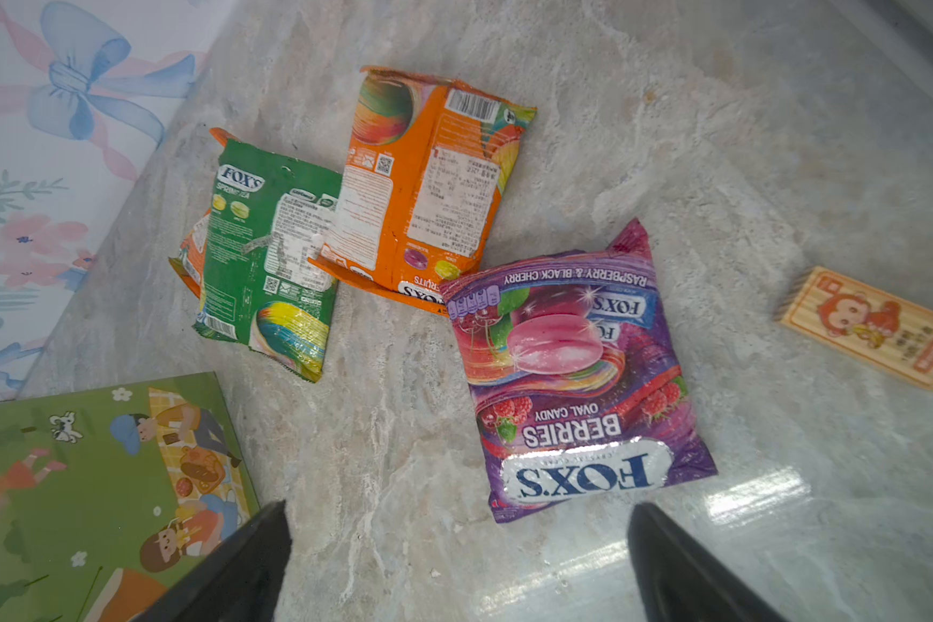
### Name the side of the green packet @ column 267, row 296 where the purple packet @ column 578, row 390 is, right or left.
right

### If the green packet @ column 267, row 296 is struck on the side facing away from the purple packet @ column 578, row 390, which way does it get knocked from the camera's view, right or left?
right

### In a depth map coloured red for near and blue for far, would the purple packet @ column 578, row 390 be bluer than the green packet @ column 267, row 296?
no

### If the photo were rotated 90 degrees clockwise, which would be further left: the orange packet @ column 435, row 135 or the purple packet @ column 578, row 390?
the purple packet

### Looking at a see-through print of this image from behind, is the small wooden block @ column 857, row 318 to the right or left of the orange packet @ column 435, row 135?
left

